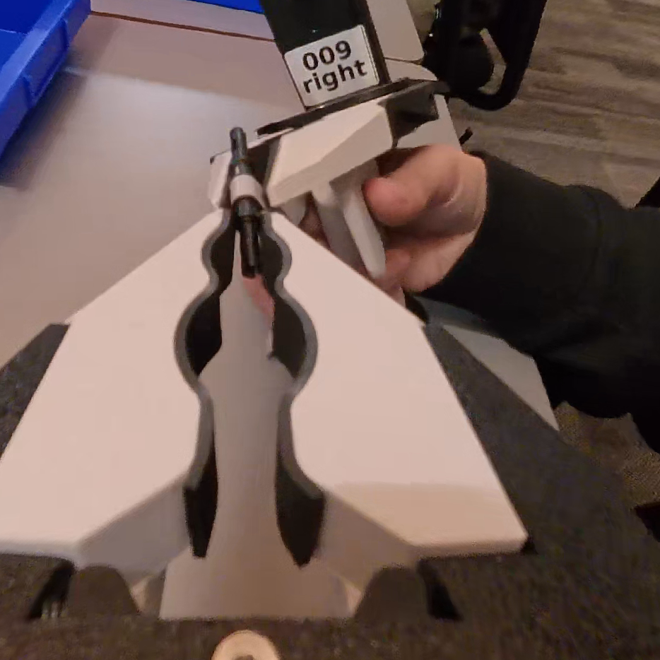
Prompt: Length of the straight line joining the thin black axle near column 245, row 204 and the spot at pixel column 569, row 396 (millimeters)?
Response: Around 294 mm.

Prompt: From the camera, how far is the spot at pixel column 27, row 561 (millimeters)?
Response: Around 61 mm.

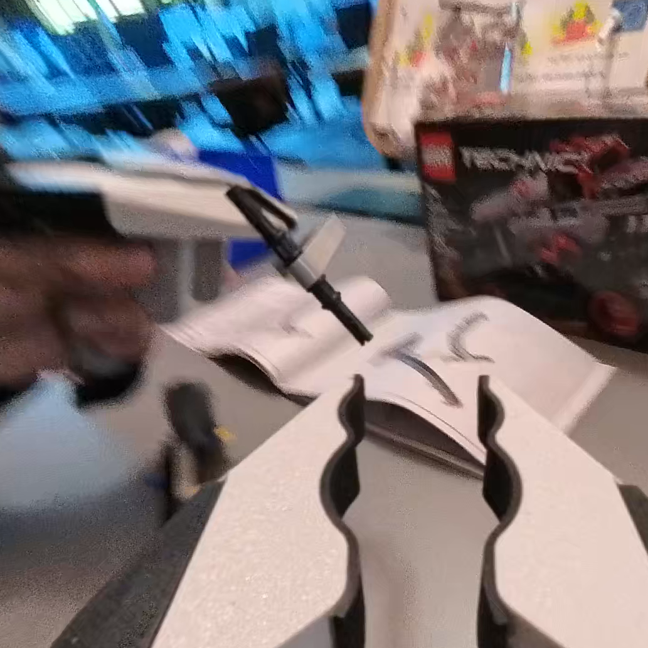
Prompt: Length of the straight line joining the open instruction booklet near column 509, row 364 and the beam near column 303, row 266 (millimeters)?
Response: Around 156 mm.

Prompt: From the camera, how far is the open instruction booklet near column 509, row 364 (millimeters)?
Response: Around 299 mm.

